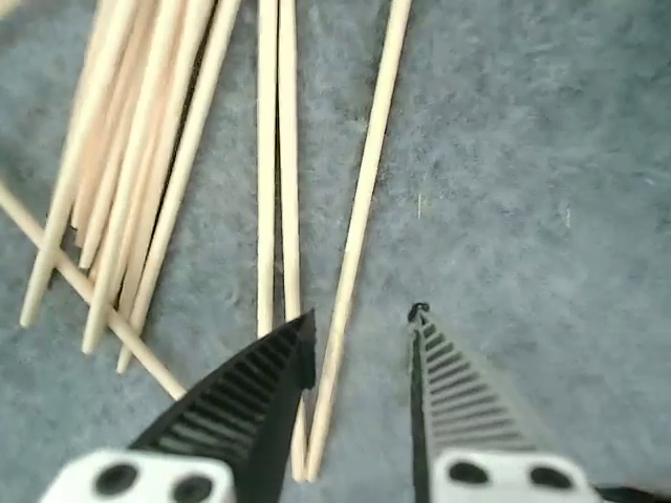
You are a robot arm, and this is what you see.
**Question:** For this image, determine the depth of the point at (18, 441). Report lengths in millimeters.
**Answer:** 220 millimeters

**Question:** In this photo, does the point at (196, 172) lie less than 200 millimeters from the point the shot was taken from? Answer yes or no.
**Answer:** Yes

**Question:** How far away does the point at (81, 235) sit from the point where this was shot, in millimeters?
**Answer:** 176 millimeters

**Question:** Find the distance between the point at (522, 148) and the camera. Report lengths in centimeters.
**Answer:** 15.5 centimeters

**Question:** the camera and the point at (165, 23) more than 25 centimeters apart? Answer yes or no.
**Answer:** No

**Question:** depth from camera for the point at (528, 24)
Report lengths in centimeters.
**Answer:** 14.3 centimeters

